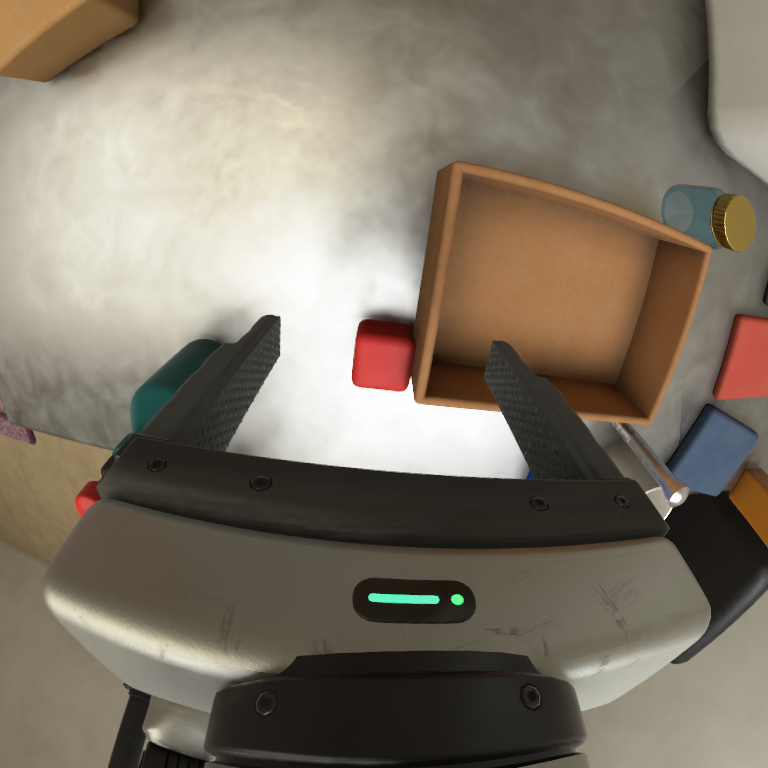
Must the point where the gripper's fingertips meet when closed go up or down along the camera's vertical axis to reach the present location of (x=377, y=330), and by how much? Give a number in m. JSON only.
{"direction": "up", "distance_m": 0.023}

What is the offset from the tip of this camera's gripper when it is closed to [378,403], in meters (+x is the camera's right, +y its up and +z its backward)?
(-0.007, -0.040, -0.174)

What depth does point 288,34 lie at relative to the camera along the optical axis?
21.7 centimetres

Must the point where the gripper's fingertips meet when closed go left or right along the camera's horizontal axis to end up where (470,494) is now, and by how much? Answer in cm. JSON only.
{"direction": "right", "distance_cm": 1.7}

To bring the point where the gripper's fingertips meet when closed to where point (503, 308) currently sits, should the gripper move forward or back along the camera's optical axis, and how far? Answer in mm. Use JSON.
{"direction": "forward", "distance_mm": 120}

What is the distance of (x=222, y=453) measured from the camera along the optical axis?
0.077 metres

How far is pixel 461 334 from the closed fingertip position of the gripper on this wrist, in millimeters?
151

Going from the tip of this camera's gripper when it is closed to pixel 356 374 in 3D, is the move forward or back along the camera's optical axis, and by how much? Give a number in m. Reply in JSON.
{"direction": "forward", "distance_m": 0.105}

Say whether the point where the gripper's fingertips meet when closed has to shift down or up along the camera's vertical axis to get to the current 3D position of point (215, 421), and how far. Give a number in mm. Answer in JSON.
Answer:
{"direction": "down", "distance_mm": 33}

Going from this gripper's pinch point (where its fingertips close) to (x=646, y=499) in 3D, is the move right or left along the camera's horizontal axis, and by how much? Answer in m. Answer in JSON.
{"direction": "right", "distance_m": 0.065}

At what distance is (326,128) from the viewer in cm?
26.2

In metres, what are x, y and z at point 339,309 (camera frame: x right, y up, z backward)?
(-0.040, 0.067, -0.336)

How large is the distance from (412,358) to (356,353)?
0.046 m

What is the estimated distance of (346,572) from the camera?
0.055m

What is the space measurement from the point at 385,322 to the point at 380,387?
0.192 feet

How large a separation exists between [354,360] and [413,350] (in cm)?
4.9

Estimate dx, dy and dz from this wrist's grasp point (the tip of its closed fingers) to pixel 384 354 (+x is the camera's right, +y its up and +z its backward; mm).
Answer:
(-1, 3, -95)

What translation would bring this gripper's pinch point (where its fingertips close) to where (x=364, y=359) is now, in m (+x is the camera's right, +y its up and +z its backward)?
(-0.017, -0.001, -0.097)

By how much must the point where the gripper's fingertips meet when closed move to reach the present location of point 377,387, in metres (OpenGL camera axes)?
(-0.006, -0.023, -0.110)

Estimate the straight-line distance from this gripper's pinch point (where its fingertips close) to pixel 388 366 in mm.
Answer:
101
